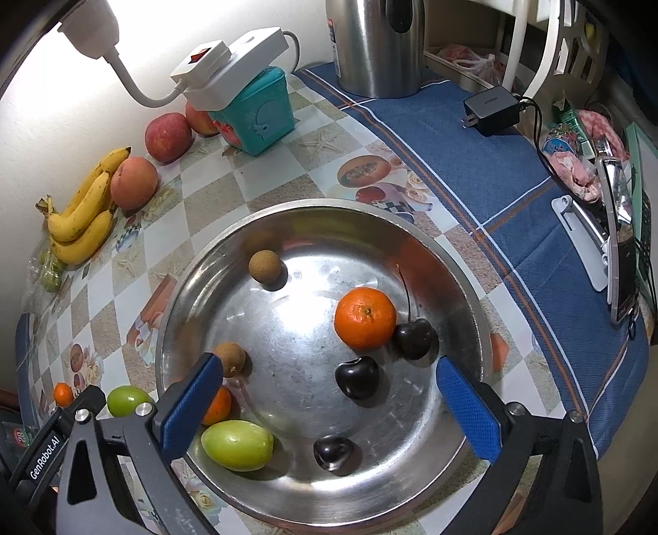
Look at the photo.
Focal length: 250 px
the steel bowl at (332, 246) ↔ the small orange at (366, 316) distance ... 69 mm
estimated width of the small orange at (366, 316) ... 37 mm
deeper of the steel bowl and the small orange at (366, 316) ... the steel bowl
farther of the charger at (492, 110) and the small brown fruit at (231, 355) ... the charger
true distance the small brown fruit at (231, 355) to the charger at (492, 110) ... 352 mm
